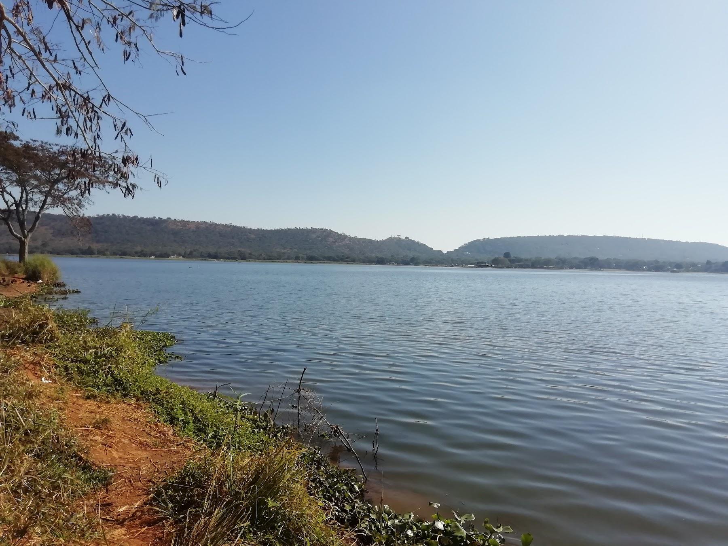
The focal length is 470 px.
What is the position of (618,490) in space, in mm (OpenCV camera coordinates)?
(3538, 3026, 6582)

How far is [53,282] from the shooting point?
30.6 metres

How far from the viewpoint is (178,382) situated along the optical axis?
36.3ft

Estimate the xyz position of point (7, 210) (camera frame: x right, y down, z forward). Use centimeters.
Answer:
(-2204, -384, 2931)

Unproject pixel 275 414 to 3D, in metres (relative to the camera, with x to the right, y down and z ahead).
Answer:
(-1.63, 2.61, 8.72)

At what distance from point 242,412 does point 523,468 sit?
4.69m

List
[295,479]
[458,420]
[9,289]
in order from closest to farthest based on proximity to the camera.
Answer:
[295,479], [458,420], [9,289]

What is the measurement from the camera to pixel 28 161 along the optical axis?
28.2 meters

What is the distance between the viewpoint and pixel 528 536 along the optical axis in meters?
4.21

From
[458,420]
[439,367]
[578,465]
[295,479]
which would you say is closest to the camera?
[295,479]

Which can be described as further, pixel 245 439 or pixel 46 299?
pixel 46 299

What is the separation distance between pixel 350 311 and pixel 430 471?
68.2 ft

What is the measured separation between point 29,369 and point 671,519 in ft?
28.9

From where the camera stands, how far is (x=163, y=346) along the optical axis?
15102mm

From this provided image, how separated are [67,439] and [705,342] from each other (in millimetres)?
22652

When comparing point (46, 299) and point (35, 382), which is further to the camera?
point (46, 299)

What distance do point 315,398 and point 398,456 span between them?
2.79 meters

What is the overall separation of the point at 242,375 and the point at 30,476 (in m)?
8.50

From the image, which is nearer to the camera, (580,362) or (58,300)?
(580,362)

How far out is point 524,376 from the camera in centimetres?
1277

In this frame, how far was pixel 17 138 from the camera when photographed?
93.5 ft

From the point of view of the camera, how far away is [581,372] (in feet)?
44.0

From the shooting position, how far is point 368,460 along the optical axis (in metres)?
7.27
